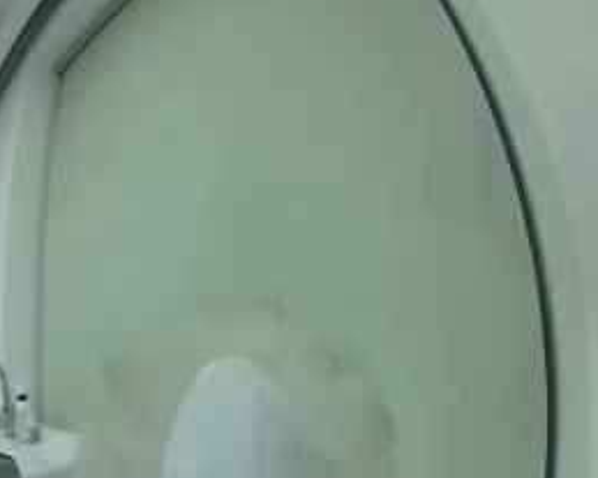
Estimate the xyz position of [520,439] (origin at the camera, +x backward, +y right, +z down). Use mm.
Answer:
(-428, 342, 270)

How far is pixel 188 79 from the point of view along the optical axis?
3.243ft

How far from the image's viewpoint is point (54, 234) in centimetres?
115.3

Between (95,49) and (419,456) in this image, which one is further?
(95,49)

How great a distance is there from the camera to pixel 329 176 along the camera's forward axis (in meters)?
0.695

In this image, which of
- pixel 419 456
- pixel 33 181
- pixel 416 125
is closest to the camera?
pixel 419 456

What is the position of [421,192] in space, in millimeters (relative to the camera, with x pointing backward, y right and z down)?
(-609, 207, -82)

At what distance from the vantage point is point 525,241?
20.37 inches

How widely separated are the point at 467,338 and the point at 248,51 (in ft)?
2.751

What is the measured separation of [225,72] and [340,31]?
1.033 ft

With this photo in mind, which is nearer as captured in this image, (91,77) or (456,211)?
(456,211)

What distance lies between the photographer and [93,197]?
3.502 ft

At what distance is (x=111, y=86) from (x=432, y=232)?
123.8 cm

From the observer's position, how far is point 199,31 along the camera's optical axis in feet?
3.394

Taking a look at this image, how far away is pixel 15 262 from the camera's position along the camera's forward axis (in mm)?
1086

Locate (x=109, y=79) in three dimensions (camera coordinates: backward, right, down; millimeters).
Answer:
(-1233, -695, -655)

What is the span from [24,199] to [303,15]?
1.238m

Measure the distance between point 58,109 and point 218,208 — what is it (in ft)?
4.128

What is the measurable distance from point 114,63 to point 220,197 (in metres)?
0.928

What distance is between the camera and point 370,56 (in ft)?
2.406

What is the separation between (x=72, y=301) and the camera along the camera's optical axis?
984 millimetres

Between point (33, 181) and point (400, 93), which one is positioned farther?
point (33, 181)

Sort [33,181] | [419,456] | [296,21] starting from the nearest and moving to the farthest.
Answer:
[419,456], [296,21], [33,181]
